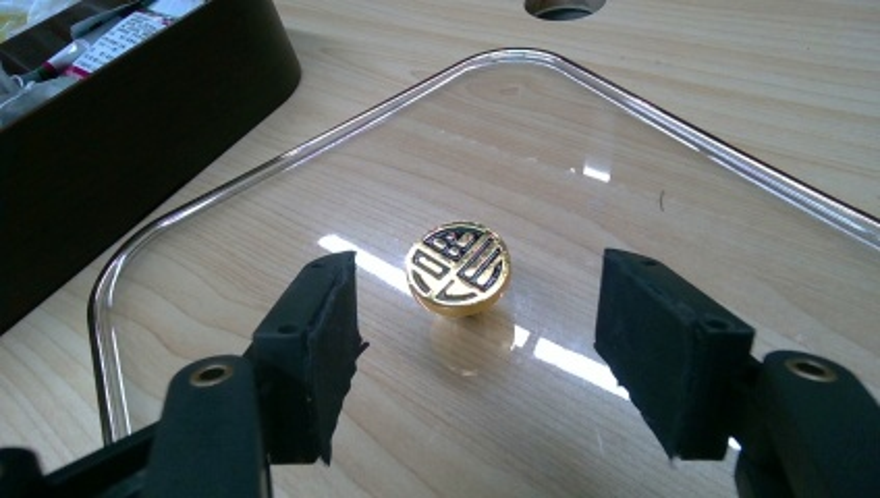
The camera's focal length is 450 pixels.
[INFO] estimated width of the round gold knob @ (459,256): 0.031 m.
